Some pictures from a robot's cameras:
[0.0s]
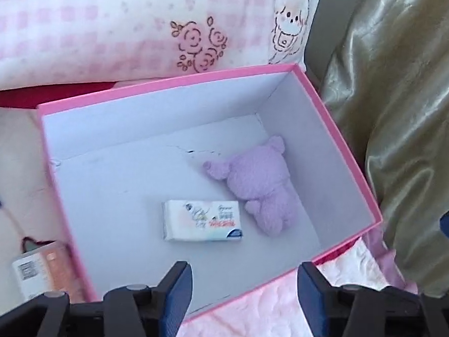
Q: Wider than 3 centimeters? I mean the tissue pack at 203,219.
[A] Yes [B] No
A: [A] Yes
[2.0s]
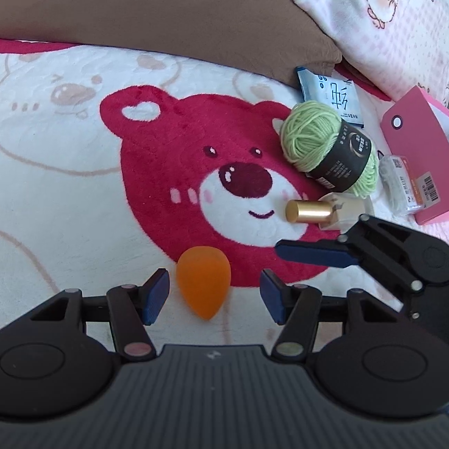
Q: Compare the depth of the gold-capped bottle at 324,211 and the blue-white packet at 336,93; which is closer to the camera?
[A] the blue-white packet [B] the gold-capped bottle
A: [B] the gold-capped bottle
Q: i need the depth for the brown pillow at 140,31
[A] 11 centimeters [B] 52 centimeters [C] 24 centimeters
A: [C] 24 centimeters
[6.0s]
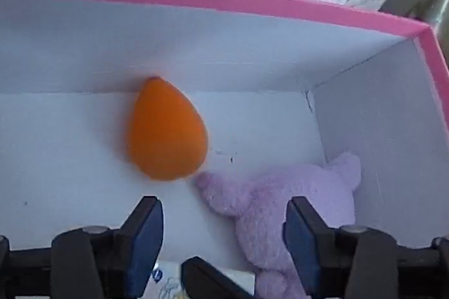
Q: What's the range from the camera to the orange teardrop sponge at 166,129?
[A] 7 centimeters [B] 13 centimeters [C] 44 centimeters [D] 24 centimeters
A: [D] 24 centimeters
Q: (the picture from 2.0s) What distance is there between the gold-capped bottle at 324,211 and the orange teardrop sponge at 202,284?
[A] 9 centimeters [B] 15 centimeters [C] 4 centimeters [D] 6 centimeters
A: [B] 15 centimeters
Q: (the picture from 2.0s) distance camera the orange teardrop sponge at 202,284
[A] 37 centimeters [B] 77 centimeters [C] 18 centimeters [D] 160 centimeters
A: [C] 18 centimeters
